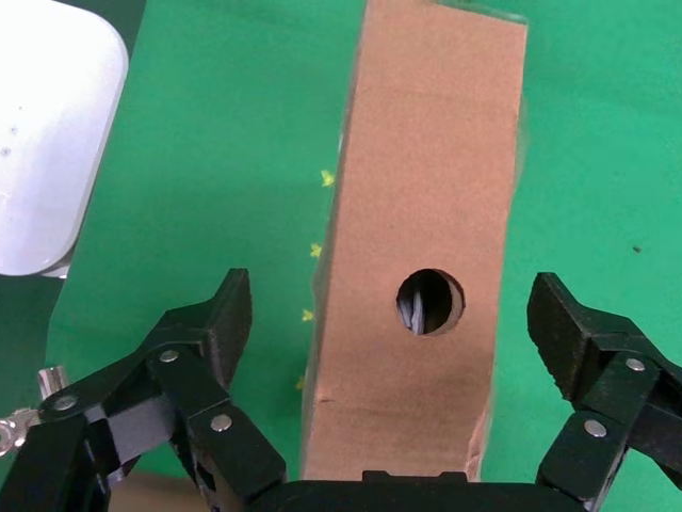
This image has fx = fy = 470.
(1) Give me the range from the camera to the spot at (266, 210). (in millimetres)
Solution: Its depth is about 385 mm.
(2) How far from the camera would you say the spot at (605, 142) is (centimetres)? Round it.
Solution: Somewhere near 38 cm.
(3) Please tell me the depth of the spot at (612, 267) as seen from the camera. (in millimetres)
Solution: The depth is 371 mm.
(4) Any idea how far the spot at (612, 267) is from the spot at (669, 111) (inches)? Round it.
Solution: It's about 6 in.
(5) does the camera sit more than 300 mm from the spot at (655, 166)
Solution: yes
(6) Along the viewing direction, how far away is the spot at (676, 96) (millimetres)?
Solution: It's 382 mm away.
